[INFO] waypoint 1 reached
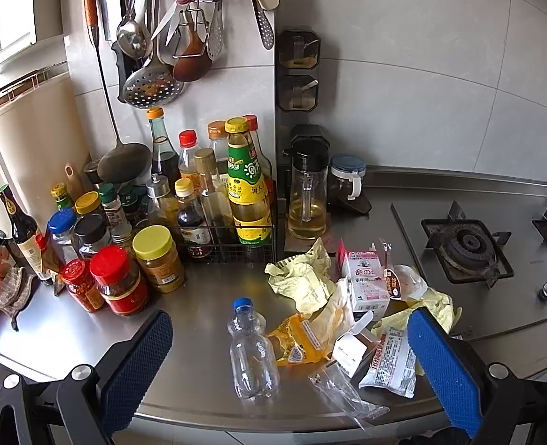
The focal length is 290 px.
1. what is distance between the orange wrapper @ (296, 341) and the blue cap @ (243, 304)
10.3 centimetres
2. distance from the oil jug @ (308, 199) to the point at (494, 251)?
46.4 centimetres
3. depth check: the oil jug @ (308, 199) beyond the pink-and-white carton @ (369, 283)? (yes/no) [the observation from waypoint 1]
yes
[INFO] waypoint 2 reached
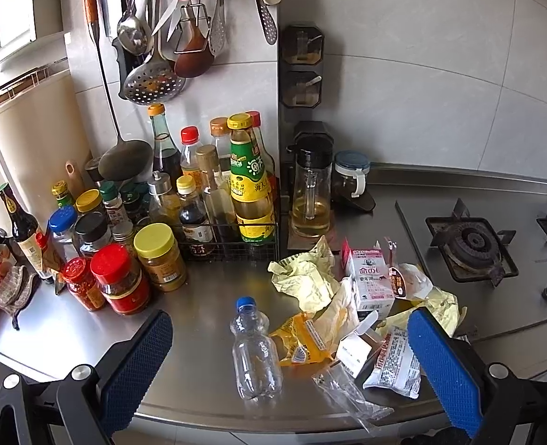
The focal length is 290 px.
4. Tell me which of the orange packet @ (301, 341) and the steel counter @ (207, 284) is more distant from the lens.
the steel counter
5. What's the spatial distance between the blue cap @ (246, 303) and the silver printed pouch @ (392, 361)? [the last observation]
22.9 centimetres
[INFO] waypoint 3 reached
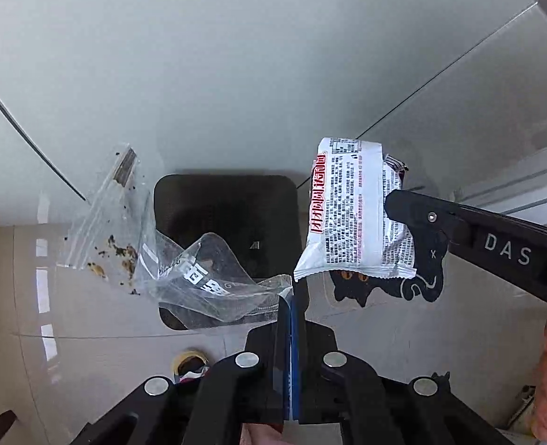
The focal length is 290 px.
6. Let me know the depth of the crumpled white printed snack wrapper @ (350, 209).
17.3 centimetres
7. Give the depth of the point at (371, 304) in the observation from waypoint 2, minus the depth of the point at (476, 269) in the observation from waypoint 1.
-8.7 centimetres
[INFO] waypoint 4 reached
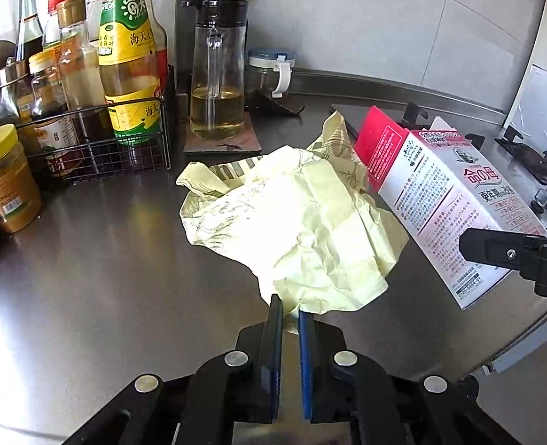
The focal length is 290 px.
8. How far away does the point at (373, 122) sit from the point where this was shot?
19.4 centimetres
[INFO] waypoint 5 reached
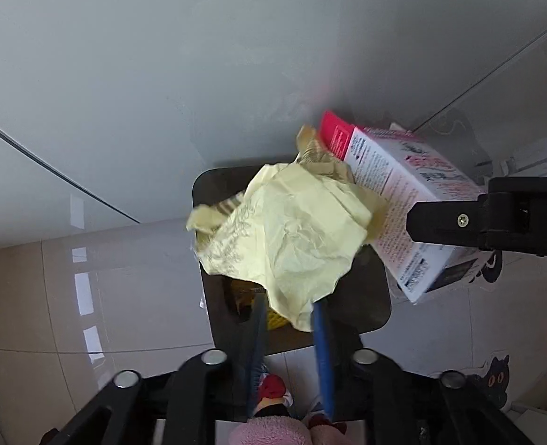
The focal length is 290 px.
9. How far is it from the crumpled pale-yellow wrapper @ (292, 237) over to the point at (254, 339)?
4.5 centimetres
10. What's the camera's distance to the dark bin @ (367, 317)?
31.0 centimetres
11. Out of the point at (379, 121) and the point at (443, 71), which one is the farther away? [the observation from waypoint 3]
the point at (379, 121)
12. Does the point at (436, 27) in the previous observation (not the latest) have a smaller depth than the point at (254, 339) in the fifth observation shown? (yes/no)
no
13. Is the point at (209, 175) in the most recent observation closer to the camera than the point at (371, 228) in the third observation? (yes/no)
no
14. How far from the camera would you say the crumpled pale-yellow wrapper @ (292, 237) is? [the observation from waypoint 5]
11.8 centimetres
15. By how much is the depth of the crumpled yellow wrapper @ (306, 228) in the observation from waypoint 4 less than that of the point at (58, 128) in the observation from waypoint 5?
4.9 centimetres
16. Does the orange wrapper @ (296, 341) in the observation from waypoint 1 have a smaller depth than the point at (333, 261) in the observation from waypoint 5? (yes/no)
no
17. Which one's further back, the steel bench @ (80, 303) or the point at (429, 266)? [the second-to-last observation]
the point at (429, 266)
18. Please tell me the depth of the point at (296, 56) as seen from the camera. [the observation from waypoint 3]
18.5 centimetres
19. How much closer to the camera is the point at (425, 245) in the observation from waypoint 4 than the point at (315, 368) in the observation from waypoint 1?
21.3 centimetres
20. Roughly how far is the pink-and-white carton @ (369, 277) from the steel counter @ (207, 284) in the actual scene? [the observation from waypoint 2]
28.4 centimetres
